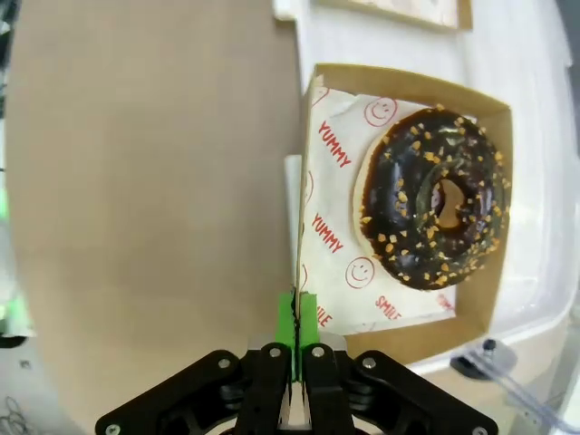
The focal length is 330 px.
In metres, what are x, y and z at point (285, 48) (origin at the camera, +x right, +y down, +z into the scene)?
(-0.003, -0.132, 0.221)

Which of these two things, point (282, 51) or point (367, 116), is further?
point (282, 51)

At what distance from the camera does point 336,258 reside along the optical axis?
17.7 centimetres

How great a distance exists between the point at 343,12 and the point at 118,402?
39.5cm

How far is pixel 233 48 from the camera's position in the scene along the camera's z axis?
0.217 m

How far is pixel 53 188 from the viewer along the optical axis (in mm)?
219

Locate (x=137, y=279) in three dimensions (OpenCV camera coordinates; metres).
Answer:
(-0.120, 0.043, 0.236)

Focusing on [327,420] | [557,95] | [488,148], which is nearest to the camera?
[327,420]

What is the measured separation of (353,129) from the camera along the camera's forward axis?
0.555ft

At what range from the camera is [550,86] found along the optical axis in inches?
9.46

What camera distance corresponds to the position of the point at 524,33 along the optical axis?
22.9 cm

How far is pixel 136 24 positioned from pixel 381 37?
0.638ft

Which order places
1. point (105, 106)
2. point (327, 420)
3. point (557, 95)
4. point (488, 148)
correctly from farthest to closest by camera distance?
point (557, 95) > point (105, 106) > point (488, 148) > point (327, 420)

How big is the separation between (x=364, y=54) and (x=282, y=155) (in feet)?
0.332

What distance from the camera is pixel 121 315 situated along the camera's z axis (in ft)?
0.784

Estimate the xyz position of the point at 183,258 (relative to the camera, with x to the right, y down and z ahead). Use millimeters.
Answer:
(-80, 26, 237)

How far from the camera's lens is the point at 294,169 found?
0.209 m

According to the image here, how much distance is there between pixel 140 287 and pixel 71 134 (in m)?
0.136

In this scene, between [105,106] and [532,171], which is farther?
[532,171]

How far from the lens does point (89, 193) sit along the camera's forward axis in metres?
0.223

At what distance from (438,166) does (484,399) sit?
305 millimetres

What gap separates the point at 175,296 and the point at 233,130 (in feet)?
0.437

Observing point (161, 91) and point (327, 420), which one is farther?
point (161, 91)
